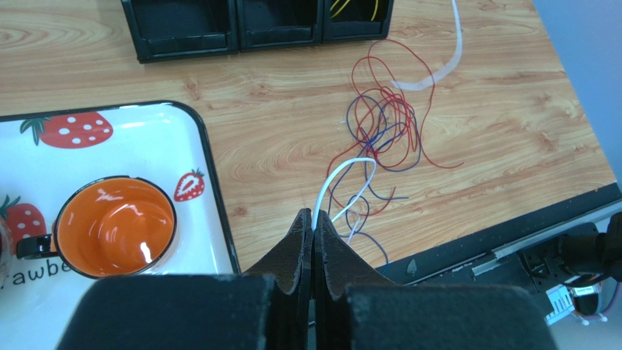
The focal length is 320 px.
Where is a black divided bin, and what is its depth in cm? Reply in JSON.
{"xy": [176, 22], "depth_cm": 42.1}
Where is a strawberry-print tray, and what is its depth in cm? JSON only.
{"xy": [68, 147], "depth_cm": 34.0}
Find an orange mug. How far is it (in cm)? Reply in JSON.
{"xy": [113, 230], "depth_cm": 32.3}
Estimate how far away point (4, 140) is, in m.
0.322
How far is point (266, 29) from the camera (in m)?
0.413
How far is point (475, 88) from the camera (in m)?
0.581
